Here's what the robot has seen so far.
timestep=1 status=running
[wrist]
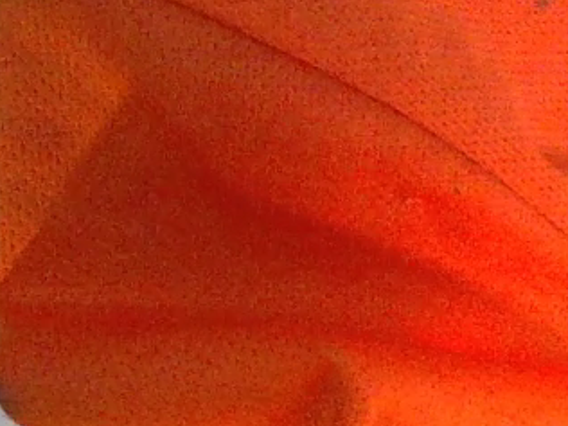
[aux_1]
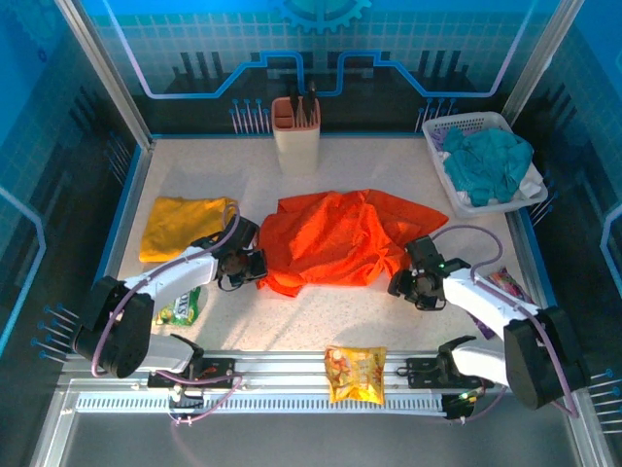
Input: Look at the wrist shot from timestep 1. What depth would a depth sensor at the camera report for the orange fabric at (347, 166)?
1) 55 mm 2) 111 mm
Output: 2
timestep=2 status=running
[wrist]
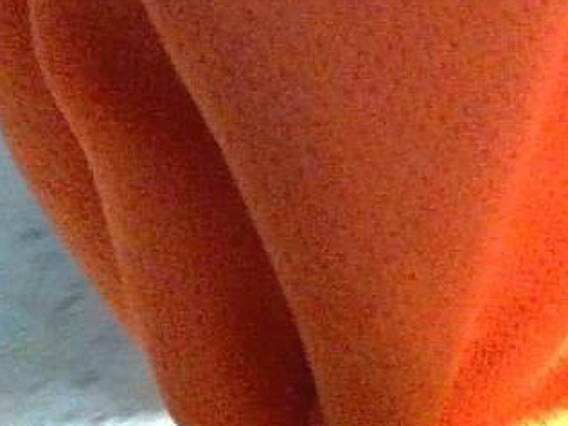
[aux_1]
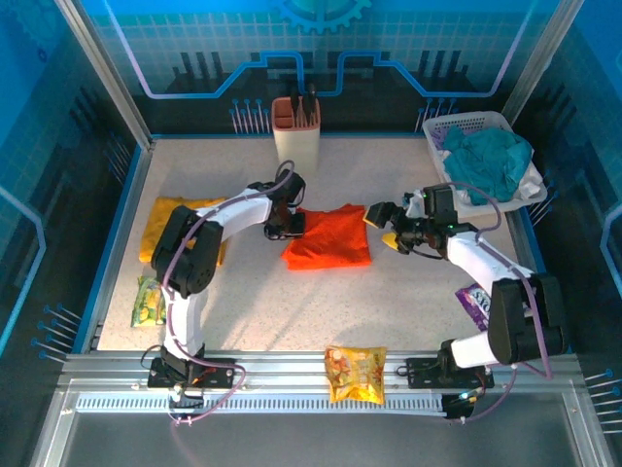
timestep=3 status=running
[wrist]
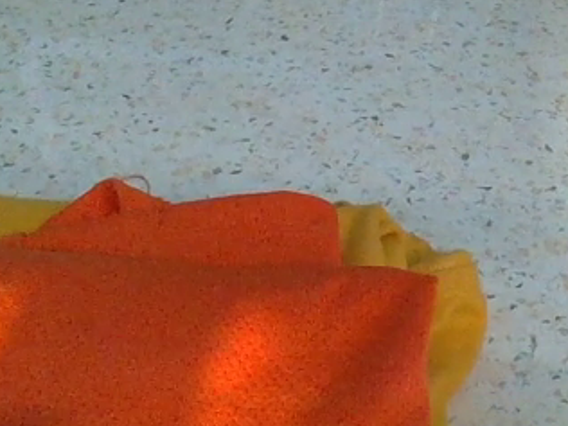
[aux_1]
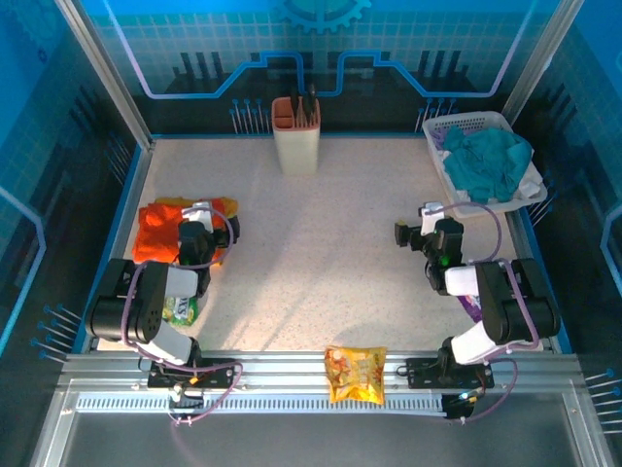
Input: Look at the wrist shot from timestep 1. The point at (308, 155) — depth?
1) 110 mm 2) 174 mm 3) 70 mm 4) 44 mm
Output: 1
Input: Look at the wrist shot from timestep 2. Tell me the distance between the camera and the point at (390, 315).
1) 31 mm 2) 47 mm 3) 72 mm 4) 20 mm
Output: 3
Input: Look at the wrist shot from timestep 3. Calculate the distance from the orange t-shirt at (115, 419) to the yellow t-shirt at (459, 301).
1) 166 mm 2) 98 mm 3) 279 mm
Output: 2
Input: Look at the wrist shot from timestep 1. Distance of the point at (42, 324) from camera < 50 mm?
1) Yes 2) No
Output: 2
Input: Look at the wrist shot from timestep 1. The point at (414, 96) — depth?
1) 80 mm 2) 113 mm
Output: 2
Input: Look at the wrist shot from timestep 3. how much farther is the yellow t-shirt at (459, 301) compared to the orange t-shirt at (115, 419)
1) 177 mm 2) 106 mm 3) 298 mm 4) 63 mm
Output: 4
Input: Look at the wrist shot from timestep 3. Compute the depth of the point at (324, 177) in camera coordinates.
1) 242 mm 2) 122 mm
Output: 1
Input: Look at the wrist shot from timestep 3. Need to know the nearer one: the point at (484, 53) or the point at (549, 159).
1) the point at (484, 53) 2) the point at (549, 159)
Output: 2
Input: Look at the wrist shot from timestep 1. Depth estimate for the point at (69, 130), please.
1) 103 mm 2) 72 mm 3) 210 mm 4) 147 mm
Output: 1
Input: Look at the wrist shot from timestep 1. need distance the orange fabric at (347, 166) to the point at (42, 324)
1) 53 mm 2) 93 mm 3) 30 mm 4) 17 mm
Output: 1
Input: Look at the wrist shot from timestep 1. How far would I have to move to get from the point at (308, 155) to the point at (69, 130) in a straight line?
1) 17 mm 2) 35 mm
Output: 2
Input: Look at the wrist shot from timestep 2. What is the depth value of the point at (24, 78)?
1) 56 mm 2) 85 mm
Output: 2
